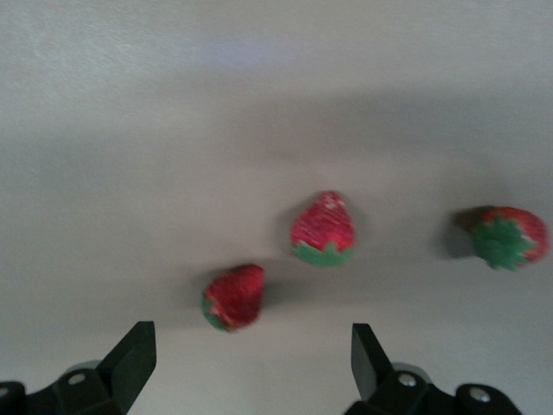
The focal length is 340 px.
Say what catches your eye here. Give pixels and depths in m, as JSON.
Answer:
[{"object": "strawberries", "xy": [323, 229], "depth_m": 0.158}, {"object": "table", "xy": [173, 130], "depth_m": 0.163}]

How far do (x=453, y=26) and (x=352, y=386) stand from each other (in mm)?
218

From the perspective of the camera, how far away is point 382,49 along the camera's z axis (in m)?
0.151

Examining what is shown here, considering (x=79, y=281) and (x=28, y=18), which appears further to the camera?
(x=79, y=281)

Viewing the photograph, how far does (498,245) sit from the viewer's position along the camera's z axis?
0.162 meters

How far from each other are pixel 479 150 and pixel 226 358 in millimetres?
191

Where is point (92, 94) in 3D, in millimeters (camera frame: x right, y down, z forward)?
(-88, -54, 156)

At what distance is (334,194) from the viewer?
172 millimetres

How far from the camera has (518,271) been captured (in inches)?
7.66

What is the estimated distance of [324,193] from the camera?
174 millimetres

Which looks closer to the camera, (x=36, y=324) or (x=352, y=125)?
(x=352, y=125)

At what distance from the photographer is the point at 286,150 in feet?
0.548

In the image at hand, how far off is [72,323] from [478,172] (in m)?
0.250

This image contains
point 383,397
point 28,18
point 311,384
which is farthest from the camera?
point 311,384

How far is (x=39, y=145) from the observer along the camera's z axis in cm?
16.5

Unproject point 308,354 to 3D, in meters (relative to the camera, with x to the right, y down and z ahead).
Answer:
(0.019, 0.094, 0.215)

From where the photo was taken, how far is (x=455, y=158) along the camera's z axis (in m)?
0.169

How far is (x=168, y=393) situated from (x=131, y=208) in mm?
135
